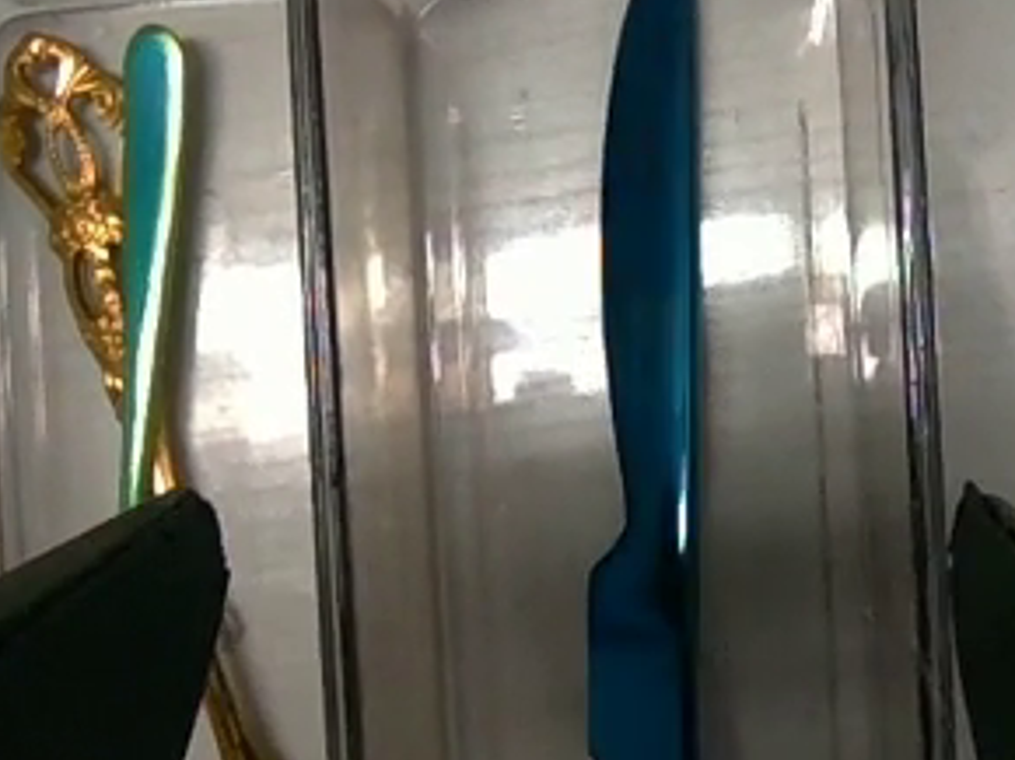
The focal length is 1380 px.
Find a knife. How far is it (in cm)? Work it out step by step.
Location: (652, 148)
Endpoints: (593, 577), (694, 577)
Size in the image = 694 − 593 = 101 px
Physical size ≈ 1.7 cm
Distance from the camera = focal length × physical size / size in the image = 1380 × 1.7 / 101 = 23.2 cm
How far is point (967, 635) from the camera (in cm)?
14.4
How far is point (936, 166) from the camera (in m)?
0.238
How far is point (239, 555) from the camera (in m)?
0.245
